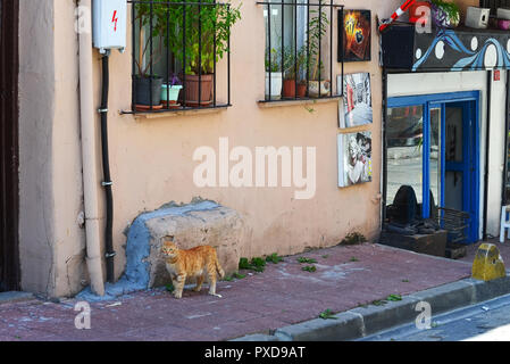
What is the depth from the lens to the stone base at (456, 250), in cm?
1847.2
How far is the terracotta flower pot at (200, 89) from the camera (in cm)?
1361.8
